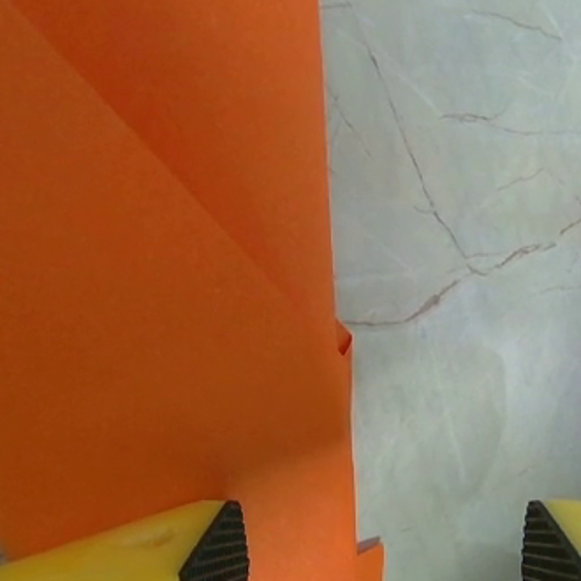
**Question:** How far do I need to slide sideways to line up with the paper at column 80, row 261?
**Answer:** The lateral offset of the paper at column 80, row 261 from the gripper fingertips is 1.3 inches left.

